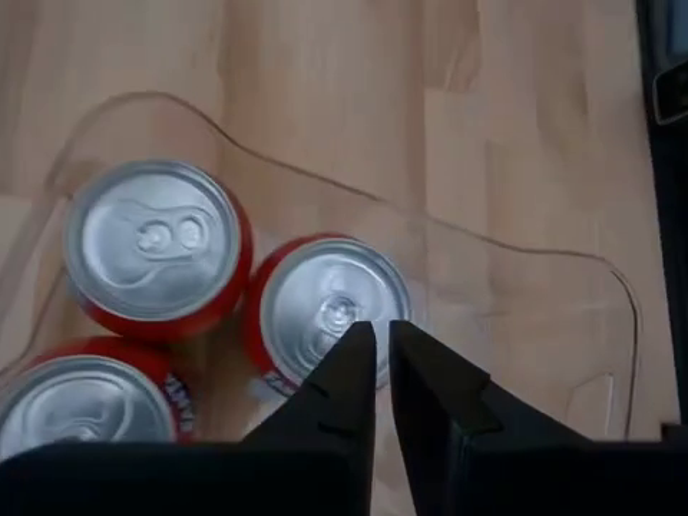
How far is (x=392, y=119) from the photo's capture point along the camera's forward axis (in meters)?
0.327

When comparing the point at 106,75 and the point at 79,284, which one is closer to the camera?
the point at 79,284

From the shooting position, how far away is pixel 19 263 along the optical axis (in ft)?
0.823

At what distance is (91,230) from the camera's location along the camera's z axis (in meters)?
0.146

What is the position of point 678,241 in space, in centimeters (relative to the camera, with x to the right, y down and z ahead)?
(26.4, -1.3, 36.9)

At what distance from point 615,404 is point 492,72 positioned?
0.260m

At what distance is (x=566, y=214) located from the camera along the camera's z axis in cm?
35.0

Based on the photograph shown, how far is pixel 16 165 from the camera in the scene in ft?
0.851

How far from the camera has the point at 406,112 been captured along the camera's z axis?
0.331 m

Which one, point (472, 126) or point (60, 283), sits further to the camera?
point (472, 126)

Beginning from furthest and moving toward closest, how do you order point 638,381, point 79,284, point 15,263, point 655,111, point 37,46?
point 655,111 > point 638,381 > point 37,46 > point 15,263 > point 79,284

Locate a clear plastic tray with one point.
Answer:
(561,288)

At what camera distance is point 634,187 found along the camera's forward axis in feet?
1.218

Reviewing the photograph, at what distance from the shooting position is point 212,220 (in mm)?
156

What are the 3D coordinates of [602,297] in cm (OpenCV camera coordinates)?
(19.1, 2.9, 34.5)

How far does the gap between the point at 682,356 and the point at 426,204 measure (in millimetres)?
231

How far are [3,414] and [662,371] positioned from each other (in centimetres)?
40.1

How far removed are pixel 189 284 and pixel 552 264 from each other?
0.276 meters
